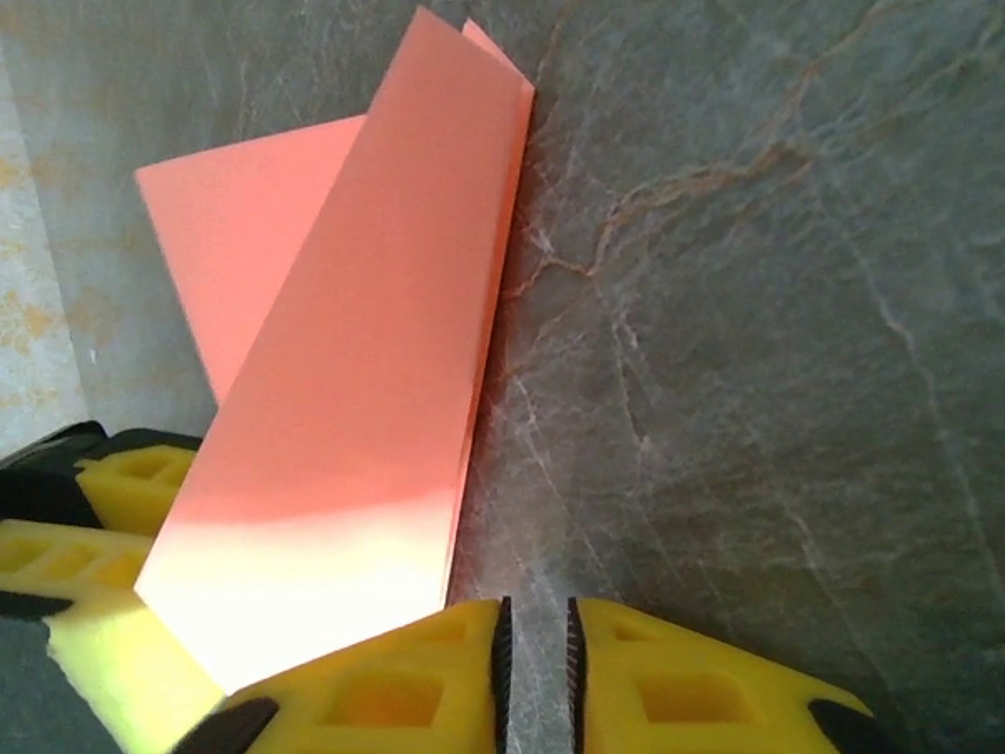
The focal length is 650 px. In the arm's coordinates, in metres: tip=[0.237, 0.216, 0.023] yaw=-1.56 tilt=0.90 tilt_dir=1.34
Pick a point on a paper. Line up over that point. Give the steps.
Paper: at (304, 544)
Spot straight below the gripper: (587, 606)
Offset right in the picture ≈ -0.037 m
Offset up in the picture ≈ 0.005 m
Picture right, in the arm's axes = (cos(yaw), sin(yaw)) = (cos(-1.56), sin(-1.56)) = (0.011, -1.000)
Picture up, in the arm's axes = (-sin(yaw), cos(yaw)) = (1.000, 0.011)
Move = offset right × picture right + offset up × picture up = -0.037 × (0.011, -1.000) + 0.005 × (1.000, 0.011) = (0.005, 0.037) m
Goal = tip + move = (0.237, 0.216) + (0.005, 0.037) = (0.242, 0.253) m
Length of the move = √(0.005² + 0.037²) = 0.037 m
Already lined up (within 0.02 m)? 0.037 ≥ 0.02, so no
